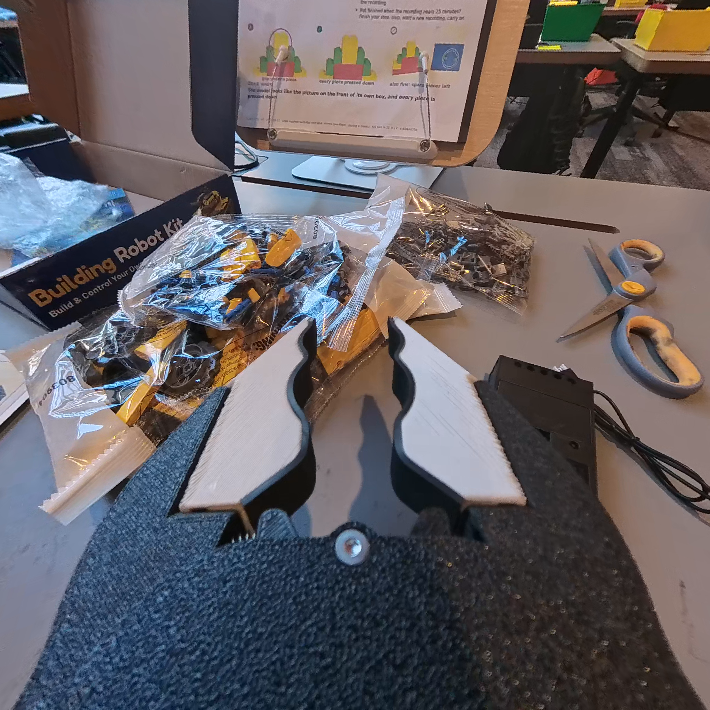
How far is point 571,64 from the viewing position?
1.191 meters

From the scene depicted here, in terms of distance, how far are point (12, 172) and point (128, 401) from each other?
36.9 cm

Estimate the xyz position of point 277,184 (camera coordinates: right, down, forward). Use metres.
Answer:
(-0.119, -0.264, 0.472)

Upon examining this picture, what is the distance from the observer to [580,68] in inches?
48.23

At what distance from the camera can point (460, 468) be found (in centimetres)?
6.9

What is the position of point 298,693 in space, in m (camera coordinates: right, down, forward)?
(-0.007, 0.042, 0.038)

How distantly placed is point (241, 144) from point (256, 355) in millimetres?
581

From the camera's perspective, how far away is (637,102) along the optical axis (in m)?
3.158

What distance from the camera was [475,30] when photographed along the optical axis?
1.042 ft

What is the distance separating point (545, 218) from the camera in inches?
15.20

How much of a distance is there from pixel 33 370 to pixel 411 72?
1.482 ft

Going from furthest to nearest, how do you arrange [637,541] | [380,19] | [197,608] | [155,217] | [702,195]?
[702,195], [380,19], [155,217], [637,541], [197,608]

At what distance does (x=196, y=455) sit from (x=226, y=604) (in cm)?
3.5

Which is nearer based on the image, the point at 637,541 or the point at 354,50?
the point at 637,541

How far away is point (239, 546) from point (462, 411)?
0.202ft

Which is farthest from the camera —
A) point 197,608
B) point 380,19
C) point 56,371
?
point 380,19

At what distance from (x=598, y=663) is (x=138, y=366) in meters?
0.223

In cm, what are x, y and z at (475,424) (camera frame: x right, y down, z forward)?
(3.2, 1.9, 8.1)

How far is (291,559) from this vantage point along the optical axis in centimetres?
5.0

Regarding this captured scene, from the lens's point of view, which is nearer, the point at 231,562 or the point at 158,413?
the point at 231,562

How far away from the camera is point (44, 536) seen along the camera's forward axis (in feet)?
0.533

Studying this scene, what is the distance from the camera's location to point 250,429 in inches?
3.10

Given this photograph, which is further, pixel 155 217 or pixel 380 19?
pixel 380 19
